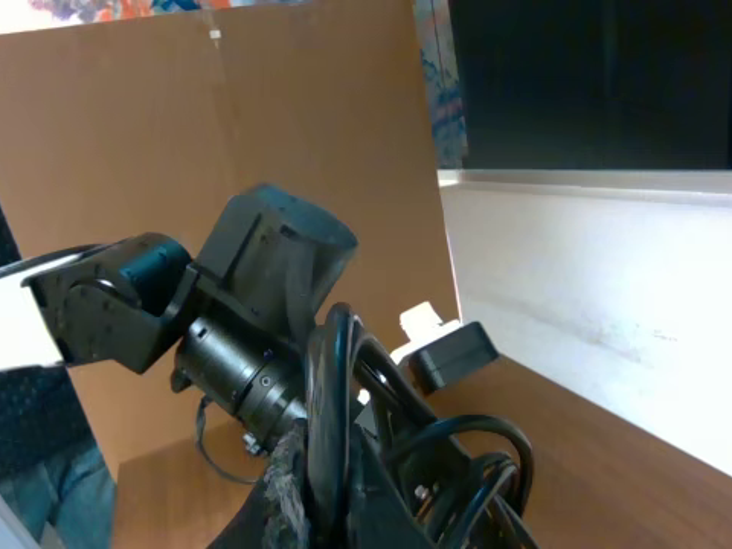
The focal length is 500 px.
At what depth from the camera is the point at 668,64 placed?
1110mm

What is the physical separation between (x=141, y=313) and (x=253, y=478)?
674mm

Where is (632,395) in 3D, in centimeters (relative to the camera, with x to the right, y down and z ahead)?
(40.8, 18.7, 78.8)

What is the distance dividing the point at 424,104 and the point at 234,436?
0.78 meters

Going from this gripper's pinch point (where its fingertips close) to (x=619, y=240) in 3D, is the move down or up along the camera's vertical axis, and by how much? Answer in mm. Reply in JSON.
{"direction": "up", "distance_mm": 84}

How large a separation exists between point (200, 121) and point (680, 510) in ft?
3.02

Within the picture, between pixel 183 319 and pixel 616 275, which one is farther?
pixel 616 275

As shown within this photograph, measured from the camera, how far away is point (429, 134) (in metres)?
1.06

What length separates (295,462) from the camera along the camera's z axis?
75 mm

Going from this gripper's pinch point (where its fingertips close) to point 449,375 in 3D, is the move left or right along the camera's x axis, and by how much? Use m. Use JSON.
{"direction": "right", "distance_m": 0.050}

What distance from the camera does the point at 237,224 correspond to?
258 millimetres

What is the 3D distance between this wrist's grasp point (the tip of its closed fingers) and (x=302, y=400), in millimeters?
169

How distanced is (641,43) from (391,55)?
1.780 feet

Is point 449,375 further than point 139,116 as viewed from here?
No

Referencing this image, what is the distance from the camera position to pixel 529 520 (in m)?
0.66

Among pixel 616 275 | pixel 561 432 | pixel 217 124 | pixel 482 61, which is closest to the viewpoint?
pixel 616 275

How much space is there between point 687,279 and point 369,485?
0.71 metres

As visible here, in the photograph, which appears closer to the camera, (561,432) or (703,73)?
(561,432)

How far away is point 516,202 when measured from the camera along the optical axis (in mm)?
908

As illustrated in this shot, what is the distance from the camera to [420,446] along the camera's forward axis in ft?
0.71

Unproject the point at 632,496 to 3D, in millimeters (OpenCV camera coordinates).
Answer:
(349, 292, 672)

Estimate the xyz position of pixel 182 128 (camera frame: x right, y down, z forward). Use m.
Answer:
(-0.326, -0.258, 0.854)

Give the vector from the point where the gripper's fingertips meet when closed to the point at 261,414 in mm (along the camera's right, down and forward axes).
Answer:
(-49, 39, 163)

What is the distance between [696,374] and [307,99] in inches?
30.06

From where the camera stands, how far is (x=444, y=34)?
3.452 ft

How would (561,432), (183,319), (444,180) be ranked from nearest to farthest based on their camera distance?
1. (183,319)
2. (561,432)
3. (444,180)

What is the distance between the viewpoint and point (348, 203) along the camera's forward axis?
102.0 centimetres
